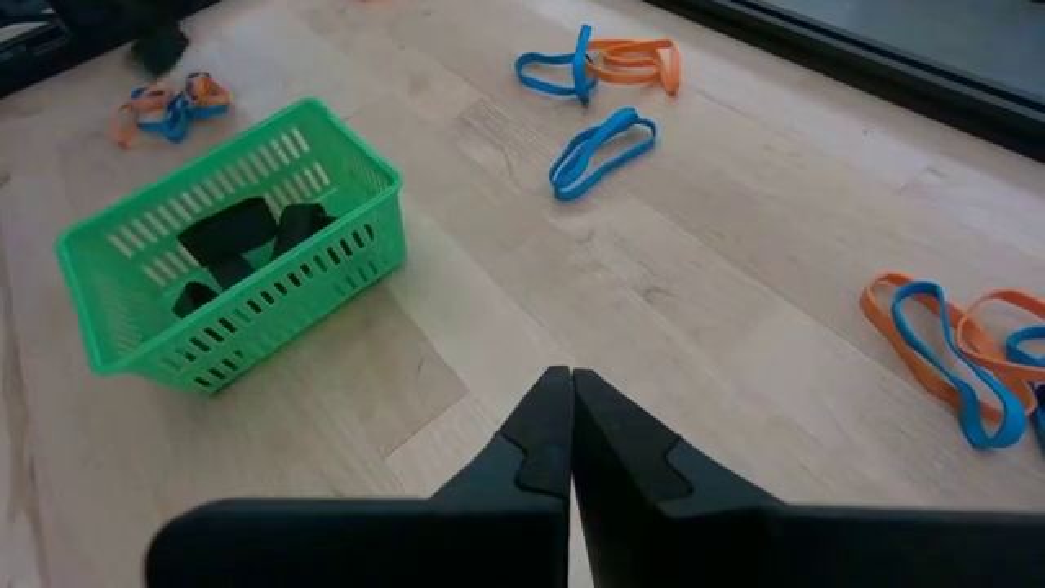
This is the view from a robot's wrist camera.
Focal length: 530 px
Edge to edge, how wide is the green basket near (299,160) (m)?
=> 0.150 m or so.
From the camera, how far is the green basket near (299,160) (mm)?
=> Looks like 316 mm.
